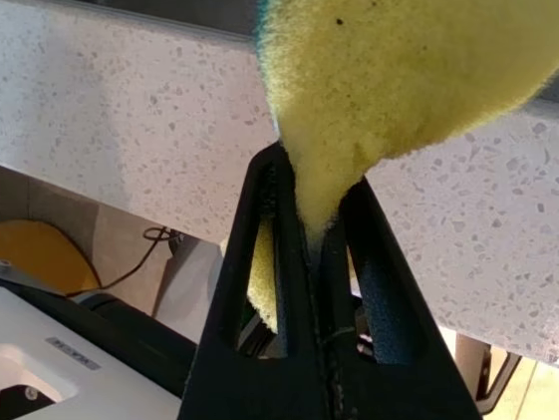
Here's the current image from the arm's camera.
Operator: Compute the depth of the surface at 37,221 in camera coordinates.
Robot: 160.3 cm
Operator: Taking 20 cm as the threshold, is the surface at 110,31 beyond it from the camera?
Robot: yep
Operator: closest to cam between the surface at 121,355 and the surface at 234,131?
Robot: the surface at 234,131
